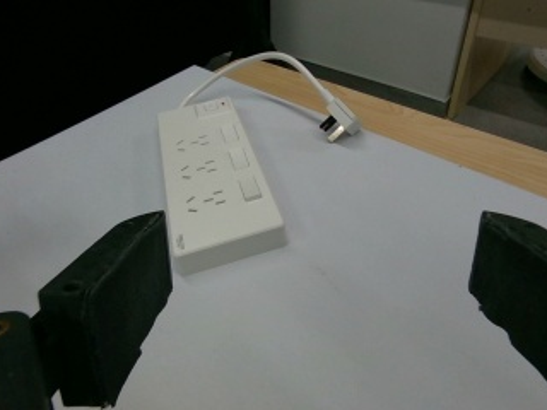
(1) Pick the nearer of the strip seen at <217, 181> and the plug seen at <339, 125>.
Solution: It looks like the strip is nearer.
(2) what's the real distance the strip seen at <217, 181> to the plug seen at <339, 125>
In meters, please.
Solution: Somewhere around 0.146 meters.
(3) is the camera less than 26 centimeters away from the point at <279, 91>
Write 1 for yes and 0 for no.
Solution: 0
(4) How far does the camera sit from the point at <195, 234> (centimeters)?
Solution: That's 28.2 centimeters.
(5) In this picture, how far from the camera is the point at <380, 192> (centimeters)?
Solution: About 32.6 centimeters.
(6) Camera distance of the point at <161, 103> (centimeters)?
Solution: It's about 48.7 centimeters away.
